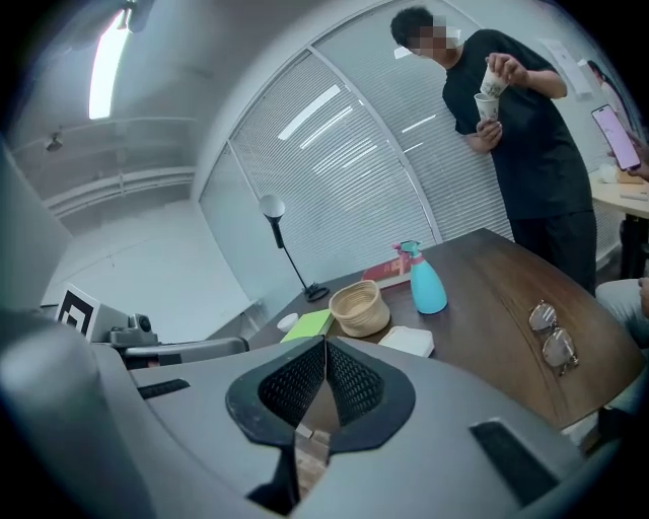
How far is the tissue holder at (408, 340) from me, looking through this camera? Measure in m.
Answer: 0.248 metres
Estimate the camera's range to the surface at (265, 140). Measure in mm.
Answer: 1000 millimetres
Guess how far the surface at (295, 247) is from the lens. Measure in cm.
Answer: 123.9 centimetres
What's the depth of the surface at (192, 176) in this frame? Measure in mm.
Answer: 1614 millimetres
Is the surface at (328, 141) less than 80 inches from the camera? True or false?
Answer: True
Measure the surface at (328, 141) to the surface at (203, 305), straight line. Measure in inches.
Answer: 82.8 inches
